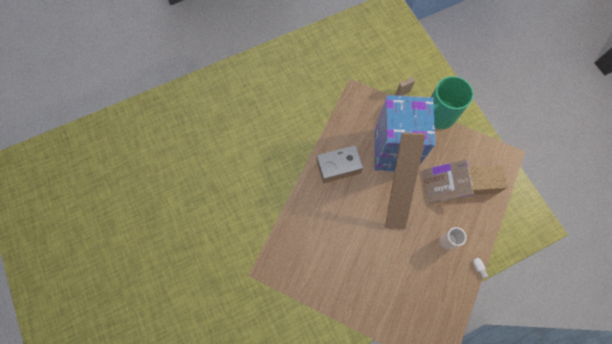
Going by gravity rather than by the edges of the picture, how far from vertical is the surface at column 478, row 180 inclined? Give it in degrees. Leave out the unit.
90
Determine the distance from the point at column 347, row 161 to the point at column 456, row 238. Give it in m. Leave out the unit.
0.287
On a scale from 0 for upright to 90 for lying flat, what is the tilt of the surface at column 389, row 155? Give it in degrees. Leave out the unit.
0
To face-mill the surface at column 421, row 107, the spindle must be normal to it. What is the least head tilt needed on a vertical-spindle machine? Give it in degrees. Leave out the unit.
0
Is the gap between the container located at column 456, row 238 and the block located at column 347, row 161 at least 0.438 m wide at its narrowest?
nope
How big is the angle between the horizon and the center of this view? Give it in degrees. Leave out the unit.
71
